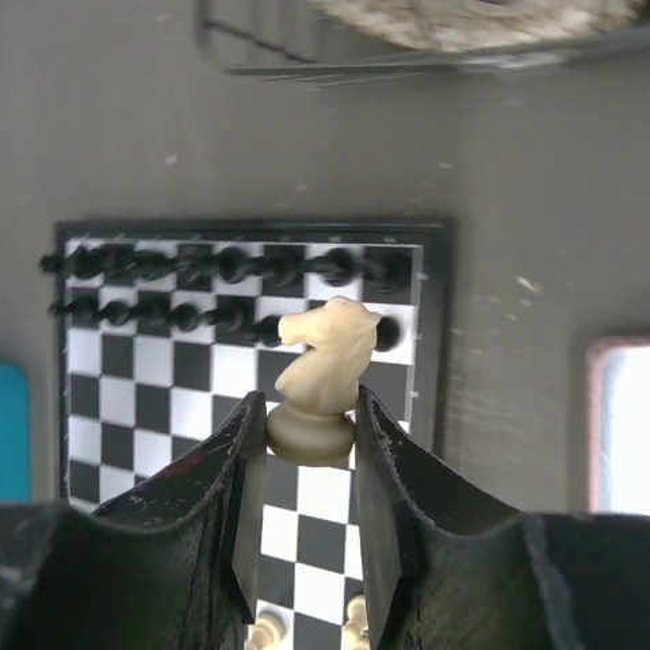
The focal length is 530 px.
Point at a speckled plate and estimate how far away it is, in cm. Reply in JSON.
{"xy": [443, 26], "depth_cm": 27.9}
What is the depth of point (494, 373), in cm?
32.0
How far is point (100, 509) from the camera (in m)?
0.072
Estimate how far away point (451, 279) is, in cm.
32.7
